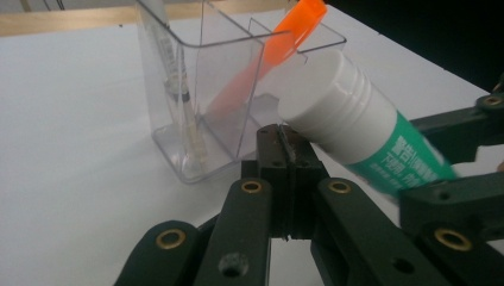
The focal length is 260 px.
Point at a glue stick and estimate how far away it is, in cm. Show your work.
Position in the image: (334, 109)
Endpoints: (338, 160), (392, 106)
Size in the image = sqrt((392 - 338)**2 + (160 - 106)**2) = 76 px
True size ~ 2.5 cm
Distance from the camera = focal length * true size / size in the image = 260 * 2.5 / 76 = 8.6 cm
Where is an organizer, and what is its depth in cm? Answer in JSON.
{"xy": [199, 49], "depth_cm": 10.8}
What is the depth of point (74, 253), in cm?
13.9
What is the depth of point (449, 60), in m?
0.627
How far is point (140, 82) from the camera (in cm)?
24.6
